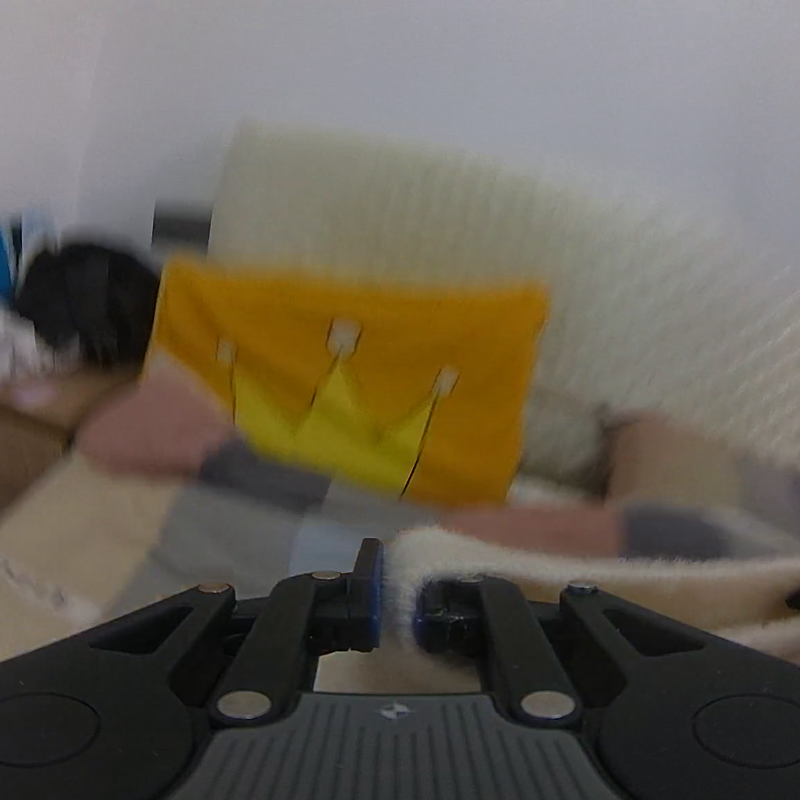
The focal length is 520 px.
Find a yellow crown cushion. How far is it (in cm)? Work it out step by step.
Pixel: (358, 393)
Endpoints: (190, 372), (526, 398)
Size in pixels = sqrt((526 - 190)^2 + (398 - 372)^2) = 337 px
True size ≈ 51.3 cm
Distance = focal length * true size / size in pixels = 520 * 51.3 / 337 = 79.2 cm
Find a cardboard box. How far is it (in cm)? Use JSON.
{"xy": [7, 448], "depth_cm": 71.0}
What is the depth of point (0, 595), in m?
0.397
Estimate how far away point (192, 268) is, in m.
0.786
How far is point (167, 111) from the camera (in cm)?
87.3
